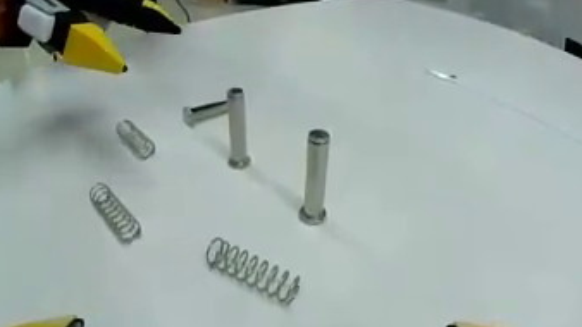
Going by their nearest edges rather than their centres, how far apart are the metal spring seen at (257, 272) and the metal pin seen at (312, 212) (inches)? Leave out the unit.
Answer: 1.6
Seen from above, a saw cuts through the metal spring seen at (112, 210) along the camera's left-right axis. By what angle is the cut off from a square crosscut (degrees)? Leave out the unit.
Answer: 49
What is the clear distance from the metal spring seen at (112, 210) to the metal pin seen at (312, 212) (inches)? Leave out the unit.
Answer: 3.9
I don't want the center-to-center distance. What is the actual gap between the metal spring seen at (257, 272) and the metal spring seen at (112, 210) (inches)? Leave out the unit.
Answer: 1.8
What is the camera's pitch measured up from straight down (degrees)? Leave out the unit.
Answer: 56
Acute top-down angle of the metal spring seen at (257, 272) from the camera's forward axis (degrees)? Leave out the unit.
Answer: 62
